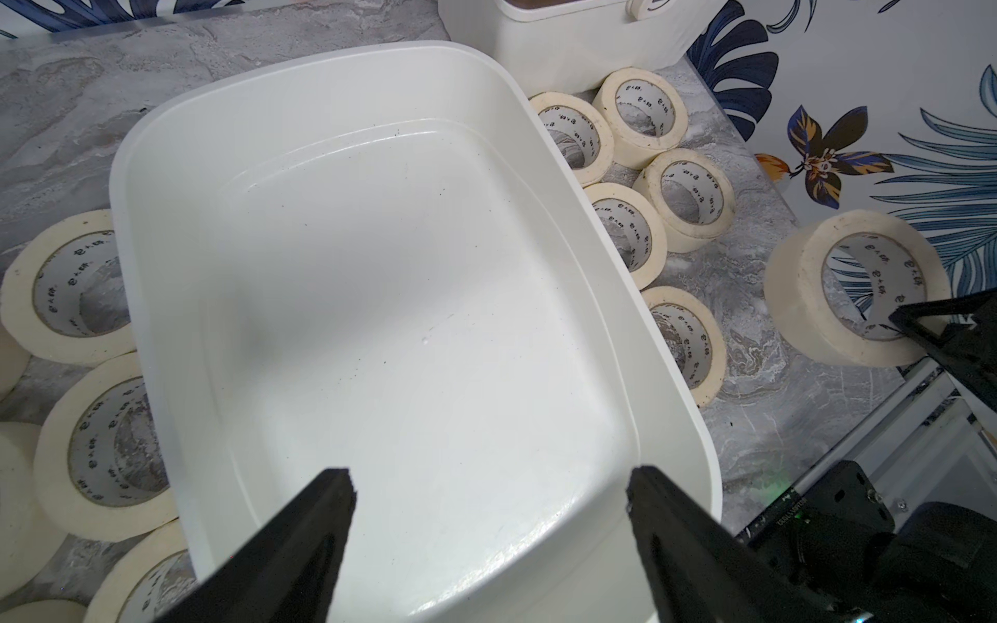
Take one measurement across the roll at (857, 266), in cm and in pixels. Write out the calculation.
Actual size ≈ 11.5 cm
Edges: (853, 365), (860, 210)
Apparent size = √((860 − 853)² + (365 − 210)²) = 155 px
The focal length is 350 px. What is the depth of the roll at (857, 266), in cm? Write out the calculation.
Distance from the camera = focal length × actual size ÷ apparent size = 350 × 11.5 ÷ 155 = 26.0 cm
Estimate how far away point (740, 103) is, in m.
0.539
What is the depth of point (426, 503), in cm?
29.2
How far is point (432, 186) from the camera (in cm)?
37.6
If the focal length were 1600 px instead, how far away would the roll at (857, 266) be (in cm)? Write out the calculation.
Distance from the camera = focal length × actual size ÷ apparent size = 1600 × 11.5 ÷ 155 = 118.7 cm
